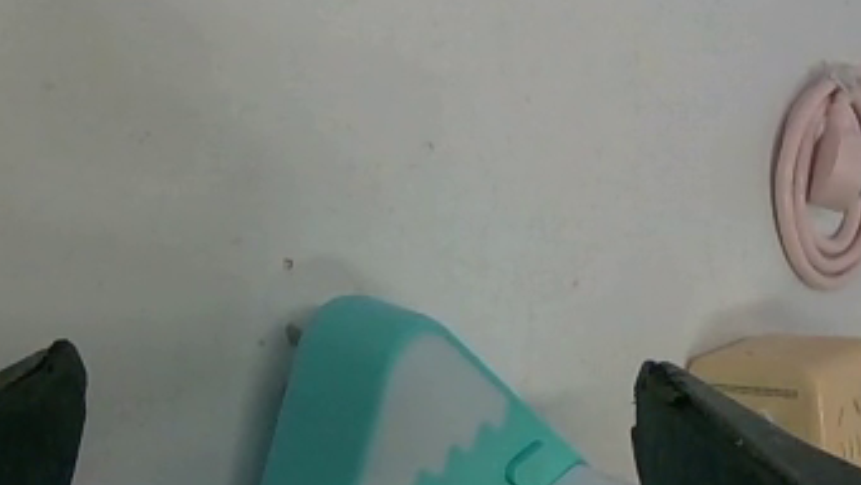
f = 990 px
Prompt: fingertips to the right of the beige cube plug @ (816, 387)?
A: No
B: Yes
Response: A

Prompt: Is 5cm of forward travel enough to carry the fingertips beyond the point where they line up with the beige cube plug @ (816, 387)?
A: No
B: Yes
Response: A

